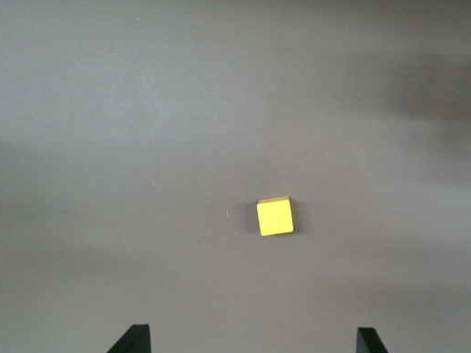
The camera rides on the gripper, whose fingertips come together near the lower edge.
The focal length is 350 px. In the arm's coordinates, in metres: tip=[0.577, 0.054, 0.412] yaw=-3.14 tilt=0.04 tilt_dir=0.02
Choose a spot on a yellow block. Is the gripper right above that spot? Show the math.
Yellow block: at (274, 211)
Where the gripper would land: (280, 220)
Offset right in the image ~ -0.010 m
Offset up in the image ~ 0.012 m
Image right, in the arm's axes = (cos(yaw), sin(yaw)) = (cos(-3.14), sin(-3.14)) = (-1.000, -0.002)
Image up, in the arm's axes = (-sin(yaw), cos(yaw)) = (0.002, -1.000)
Move = offset right * image right + offset up * image up = -0.010 * (-1.000, -0.002) + 0.012 * (0.002, -1.000) = (0.010, -0.012) m
Goal = tip + move = (0.577, 0.054) + (0.010, -0.012) = (0.587, 0.042) m
Length of the move = sqrt(0.010**2 + (-0.012)**2) = 0.016 m
Lined up (within 0.02 m)? 0.016 < 0.02, so yes
